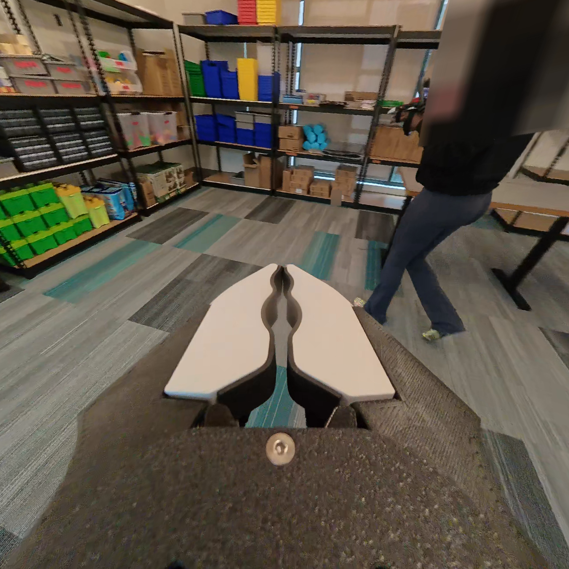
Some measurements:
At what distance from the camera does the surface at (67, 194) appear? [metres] Its depth is about 2.04 meters.
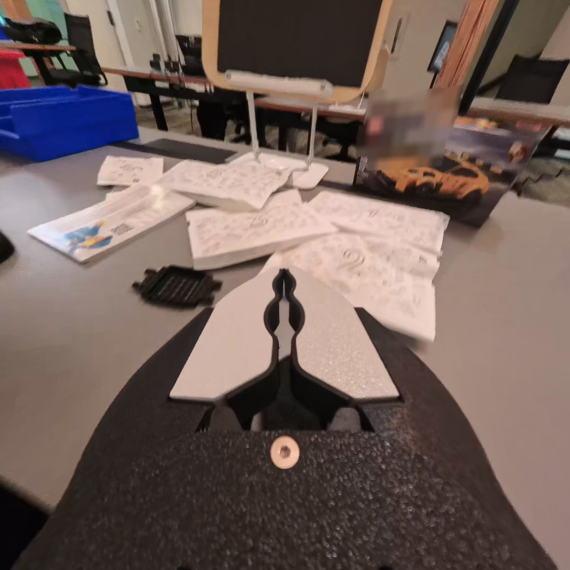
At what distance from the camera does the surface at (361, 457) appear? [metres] Its depth is about 0.05 meters.
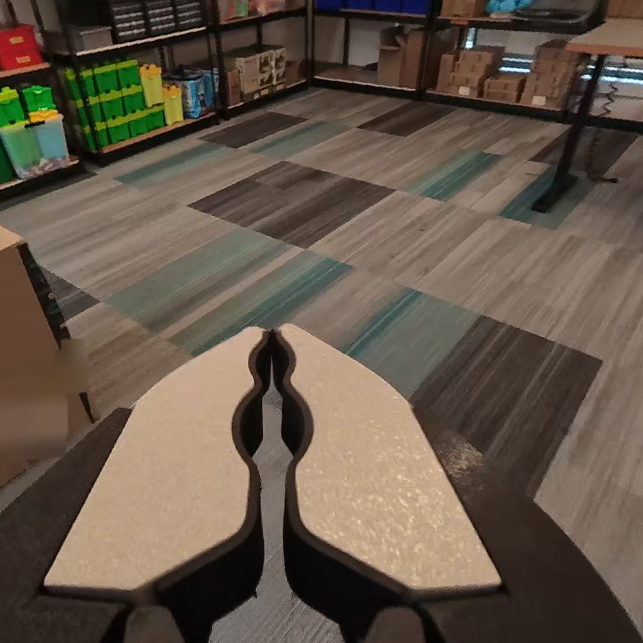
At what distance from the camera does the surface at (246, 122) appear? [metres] Its depth is about 4.23 meters.
